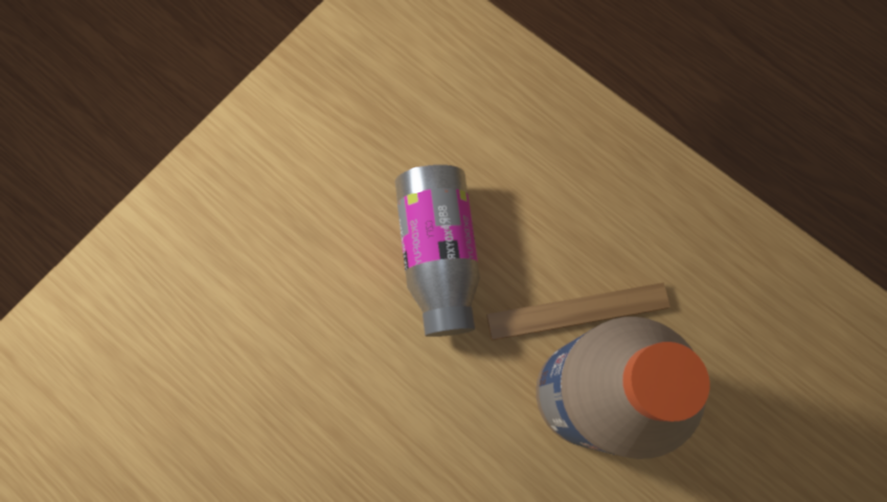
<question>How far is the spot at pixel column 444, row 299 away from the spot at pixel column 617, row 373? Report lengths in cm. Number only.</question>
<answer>13.0</answer>
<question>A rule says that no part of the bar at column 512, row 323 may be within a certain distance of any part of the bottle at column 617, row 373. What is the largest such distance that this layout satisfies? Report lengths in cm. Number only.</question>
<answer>1.0</answer>
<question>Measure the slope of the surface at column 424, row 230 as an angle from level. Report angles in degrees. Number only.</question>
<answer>21</answer>
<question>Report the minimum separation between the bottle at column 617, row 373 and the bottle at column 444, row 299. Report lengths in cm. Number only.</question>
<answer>4.7</answer>
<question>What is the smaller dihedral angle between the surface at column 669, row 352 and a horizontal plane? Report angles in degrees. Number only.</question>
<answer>0</answer>
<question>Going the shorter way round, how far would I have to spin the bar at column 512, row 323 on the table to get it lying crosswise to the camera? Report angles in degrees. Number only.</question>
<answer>10</answer>
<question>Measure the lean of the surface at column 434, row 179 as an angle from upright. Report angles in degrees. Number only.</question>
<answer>84</answer>
